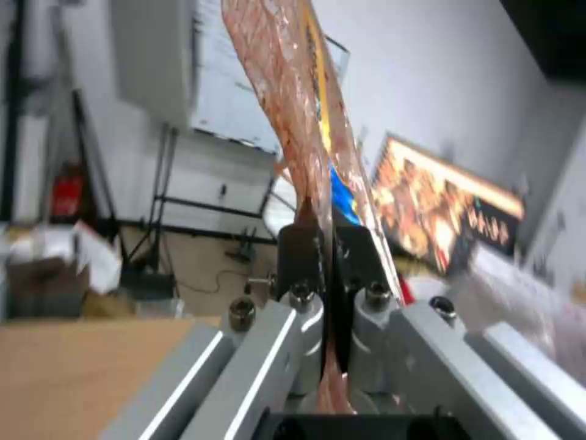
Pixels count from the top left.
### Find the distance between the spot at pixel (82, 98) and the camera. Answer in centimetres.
Roughly 223.3 cm

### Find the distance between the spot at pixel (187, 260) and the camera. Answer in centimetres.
Roughly 263.7 cm

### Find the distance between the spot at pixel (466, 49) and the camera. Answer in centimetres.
Roughly 393.5 cm

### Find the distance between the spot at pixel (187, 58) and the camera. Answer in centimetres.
Roughly 135.8 cm

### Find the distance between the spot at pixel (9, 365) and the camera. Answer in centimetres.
Roughly 43.0 cm

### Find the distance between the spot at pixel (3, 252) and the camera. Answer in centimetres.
Roughly 76.9 cm

